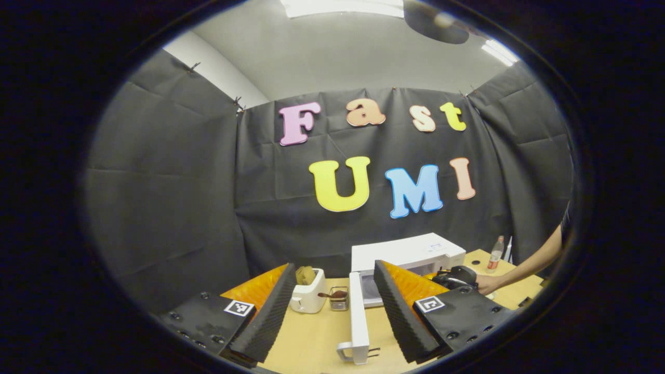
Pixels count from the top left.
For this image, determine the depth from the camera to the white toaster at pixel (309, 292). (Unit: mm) 495 millimeters
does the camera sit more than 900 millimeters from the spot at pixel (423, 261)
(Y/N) N
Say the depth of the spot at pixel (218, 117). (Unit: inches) 32 inches
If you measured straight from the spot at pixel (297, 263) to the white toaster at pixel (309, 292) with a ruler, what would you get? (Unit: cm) 39 centimeters
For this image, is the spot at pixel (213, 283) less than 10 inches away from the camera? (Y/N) N
